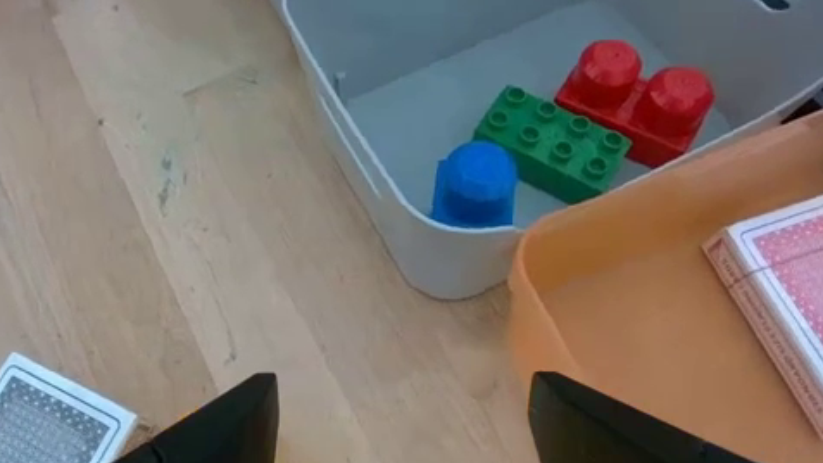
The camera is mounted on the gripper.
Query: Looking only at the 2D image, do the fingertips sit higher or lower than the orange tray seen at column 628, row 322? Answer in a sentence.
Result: In the 2D image, the fingertips appear lower than the orange tray seen at column 628, row 322.
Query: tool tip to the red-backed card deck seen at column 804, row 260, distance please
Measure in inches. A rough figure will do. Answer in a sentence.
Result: Measured at the fingertips, my distance to the red-backed card deck seen at column 804, row 260 is 8in.
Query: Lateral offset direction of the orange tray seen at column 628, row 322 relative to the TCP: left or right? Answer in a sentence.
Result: In the photo, the orange tray seen at column 628, row 322 is found to the right of the gripper.
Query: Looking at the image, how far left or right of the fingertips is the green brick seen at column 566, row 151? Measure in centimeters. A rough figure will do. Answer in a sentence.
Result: Lining my fingers up with the green brick seen at column 566, row 151 takes a sideways move of 9cm right.
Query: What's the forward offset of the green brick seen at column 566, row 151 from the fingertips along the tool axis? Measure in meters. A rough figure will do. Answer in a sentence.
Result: The approach-axis offset between the TCP and the green brick seen at column 566, row 151 is 0.16m.
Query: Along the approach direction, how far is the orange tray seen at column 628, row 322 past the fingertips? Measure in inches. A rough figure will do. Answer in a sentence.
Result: The approach-axis offset between the TCP and the orange tray seen at column 628, row 322 is 5in.
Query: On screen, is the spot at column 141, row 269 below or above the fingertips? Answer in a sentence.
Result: The spot at column 141, row 269 appears above the fingertips in the picture.
